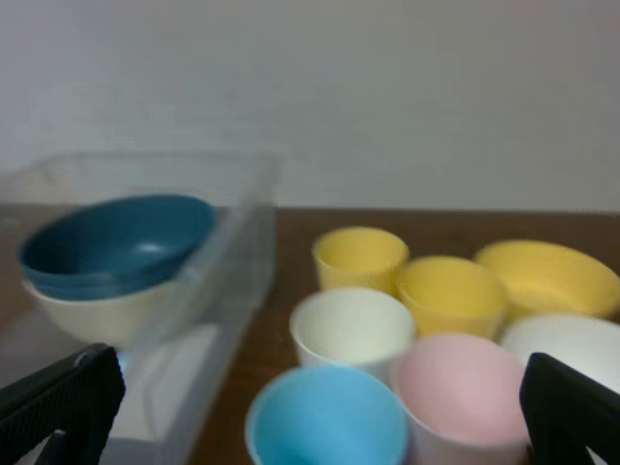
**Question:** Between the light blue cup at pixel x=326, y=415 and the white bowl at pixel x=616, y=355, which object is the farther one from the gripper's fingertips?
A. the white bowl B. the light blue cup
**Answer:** A. the white bowl

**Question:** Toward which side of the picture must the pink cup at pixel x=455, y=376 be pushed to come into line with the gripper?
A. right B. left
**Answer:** B. left

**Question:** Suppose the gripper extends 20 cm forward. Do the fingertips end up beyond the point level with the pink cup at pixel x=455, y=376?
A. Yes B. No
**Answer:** A. Yes

